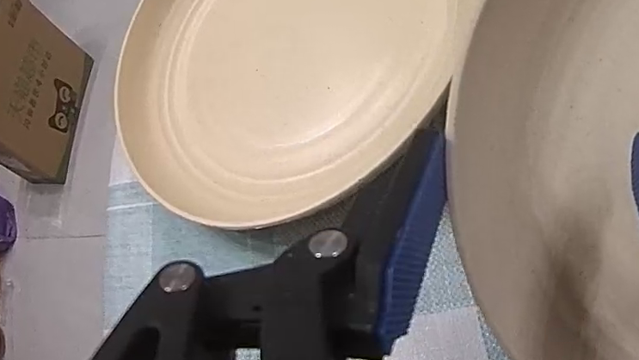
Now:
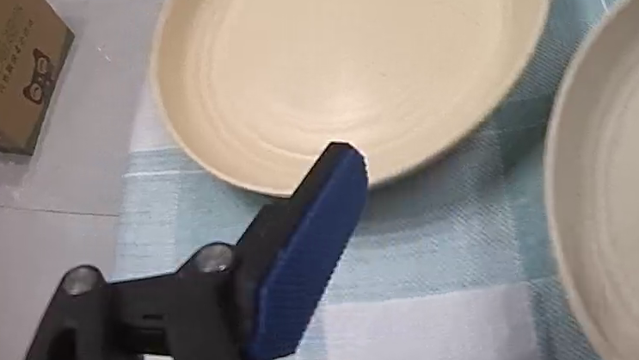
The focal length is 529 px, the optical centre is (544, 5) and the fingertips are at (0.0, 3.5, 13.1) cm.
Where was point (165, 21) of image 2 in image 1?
[124, 52]
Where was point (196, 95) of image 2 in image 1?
[159, 124]
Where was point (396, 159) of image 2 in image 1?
[342, 177]
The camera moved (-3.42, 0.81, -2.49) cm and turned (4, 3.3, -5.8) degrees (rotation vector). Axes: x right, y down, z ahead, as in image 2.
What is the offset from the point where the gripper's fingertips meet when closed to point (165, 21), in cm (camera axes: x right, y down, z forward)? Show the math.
Match in image 1: (124, 52)
Lens distortion: too large to triangulate
Depth by eye ≈ 21.7 cm
Right of the camera ≈ -19.2 cm
Down from the camera ≈ 0.8 cm
From the fingertips = (right, down, depth) - fingertips = (-19.2, 0.8, 21.7) - (0.0, 3.5, 13.1) = (-19.2, -2.7, 8.6) cm
Would closing now pinch that exact spot? no
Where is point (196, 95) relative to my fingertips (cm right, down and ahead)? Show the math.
Match in image 1: (159, 124)
Lens distortion: too large to triangulate
Depth by eye ≈ 20.7 cm
Right of the camera ≈ -16.4 cm
Down from the camera ≈ 4.2 cm
From the fingertips = (right, down, depth) - fingertips = (-16.4, 4.2, 20.7) - (0.0, 3.5, 13.1) = (-16.4, 0.7, 7.6) cm
Would closing now pinch that exact spot? no
